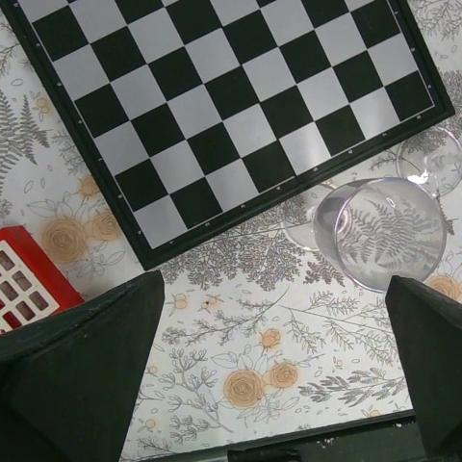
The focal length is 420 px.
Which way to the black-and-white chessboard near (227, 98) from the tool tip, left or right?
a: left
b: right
a

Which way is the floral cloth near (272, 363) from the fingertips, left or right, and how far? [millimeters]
Left by 4 millimeters.

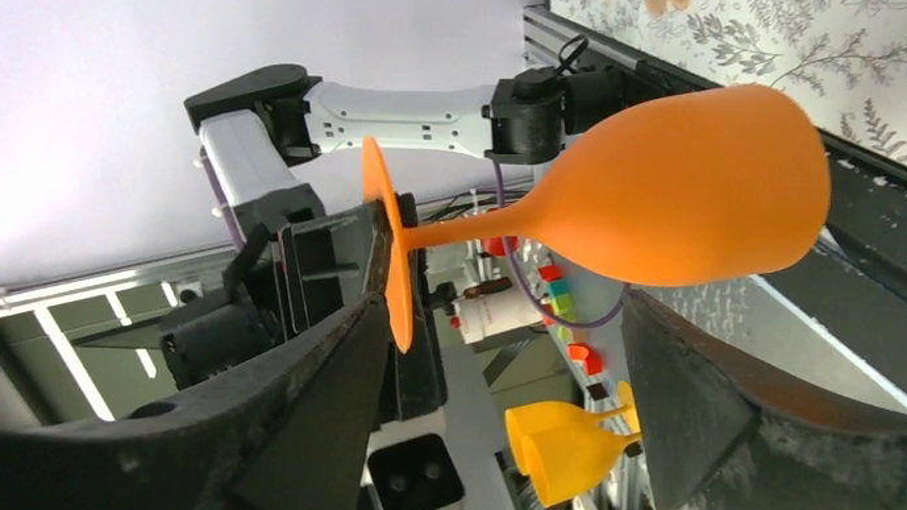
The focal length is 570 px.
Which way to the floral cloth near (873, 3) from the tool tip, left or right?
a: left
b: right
b

